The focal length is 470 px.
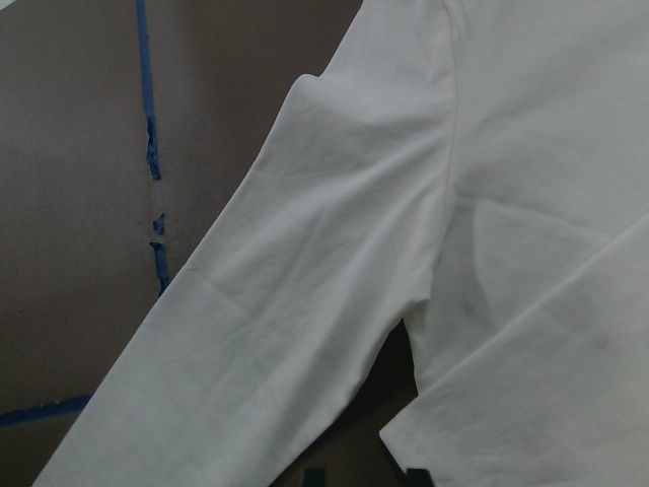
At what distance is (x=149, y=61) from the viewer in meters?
0.374

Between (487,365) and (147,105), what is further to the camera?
(147,105)

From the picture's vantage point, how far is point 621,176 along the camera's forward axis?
0.223 metres

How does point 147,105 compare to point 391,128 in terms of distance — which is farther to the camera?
point 147,105

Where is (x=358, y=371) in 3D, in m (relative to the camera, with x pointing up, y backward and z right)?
(-0.068, -0.245, 0.017)

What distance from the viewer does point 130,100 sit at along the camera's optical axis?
0.372m

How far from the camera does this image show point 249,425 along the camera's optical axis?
0.268m

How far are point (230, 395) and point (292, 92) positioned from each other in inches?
7.36

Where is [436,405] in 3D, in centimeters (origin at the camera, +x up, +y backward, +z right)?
(-8.1, -23.3, 5.5)

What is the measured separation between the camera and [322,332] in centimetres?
26.0

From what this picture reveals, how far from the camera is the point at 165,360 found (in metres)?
0.304

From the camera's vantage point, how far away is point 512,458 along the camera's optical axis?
0.215 metres

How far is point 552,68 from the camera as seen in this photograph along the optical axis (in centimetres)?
24.7

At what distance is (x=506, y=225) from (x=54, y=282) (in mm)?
327

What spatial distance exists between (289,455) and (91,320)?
0.179m

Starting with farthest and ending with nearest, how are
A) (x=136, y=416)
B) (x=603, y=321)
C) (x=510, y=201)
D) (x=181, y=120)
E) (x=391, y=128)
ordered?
1. (x=181, y=120)
2. (x=136, y=416)
3. (x=391, y=128)
4. (x=510, y=201)
5. (x=603, y=321)

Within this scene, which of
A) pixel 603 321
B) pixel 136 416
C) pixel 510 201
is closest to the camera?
pixel 603 321

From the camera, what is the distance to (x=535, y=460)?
0.695 ft

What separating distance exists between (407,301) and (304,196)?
3.63 inches

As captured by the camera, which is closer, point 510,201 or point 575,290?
point 575,290

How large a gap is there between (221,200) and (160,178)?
59mm

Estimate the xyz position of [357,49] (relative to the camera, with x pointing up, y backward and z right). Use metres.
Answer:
(0.122, -0.297, 0.020)

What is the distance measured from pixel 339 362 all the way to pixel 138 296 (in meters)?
0.159
